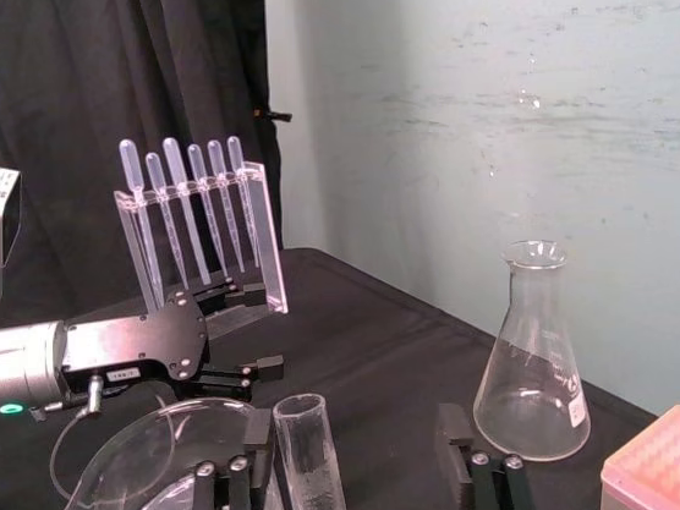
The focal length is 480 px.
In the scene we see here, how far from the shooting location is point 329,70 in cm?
112.8

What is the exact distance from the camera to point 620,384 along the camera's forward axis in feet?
2.351

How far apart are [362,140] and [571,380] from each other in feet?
2.762

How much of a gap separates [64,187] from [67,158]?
0.066 metres

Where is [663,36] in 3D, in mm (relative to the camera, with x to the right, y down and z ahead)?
(357, -242, 539)

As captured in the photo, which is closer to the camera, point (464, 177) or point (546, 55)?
point (546, 55)

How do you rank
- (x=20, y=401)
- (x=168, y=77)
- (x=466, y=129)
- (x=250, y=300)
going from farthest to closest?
(x=168, y=77)
(x=466, y=129)
(x=250, y=300)
(x=20, y=401)

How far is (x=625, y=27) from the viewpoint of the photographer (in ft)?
1.859

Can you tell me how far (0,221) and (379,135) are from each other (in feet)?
2.889

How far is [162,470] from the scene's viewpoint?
26.7 cm

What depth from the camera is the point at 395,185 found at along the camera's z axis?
3.437 ft

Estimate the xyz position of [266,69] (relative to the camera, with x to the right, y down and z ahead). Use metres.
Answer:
(-0.175, -0.439, 1.130)

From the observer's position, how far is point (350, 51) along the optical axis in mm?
1040

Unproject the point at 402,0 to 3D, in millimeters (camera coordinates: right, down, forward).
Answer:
(112, -453, 857)

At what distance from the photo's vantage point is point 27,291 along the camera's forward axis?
3.547 feet

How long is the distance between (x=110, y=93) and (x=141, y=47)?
14.4 centimetres

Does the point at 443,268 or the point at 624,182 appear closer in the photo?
the point at 624,182

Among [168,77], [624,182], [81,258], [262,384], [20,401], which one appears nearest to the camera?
[20,401]

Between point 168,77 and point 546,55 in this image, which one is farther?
point 168,77

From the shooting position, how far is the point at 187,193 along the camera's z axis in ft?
1.666

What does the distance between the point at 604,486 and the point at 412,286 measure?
82.9cm

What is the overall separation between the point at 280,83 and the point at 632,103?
0.986 metres

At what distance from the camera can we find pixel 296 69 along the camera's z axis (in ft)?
4.125
